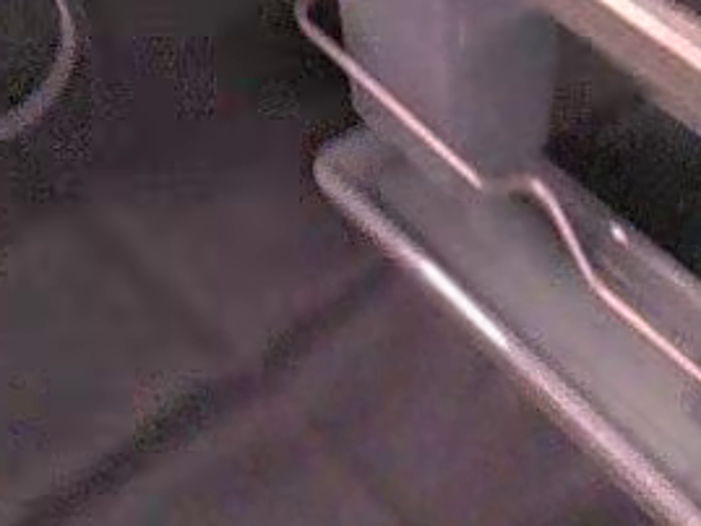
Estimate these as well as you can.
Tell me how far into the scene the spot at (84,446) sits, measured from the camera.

Maybe 33.5 centimeters.

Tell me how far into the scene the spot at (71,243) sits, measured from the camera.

Maybe 38.3 centimeters.

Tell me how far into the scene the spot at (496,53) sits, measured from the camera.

Maybe 29.1 centimeters.

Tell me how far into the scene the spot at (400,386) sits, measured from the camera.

Maybe 33.5 centimeters.

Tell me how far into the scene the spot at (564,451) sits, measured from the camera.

Maybe 31.5 centimeters.

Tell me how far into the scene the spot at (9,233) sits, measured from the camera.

Maybe 39.0 centimeters.

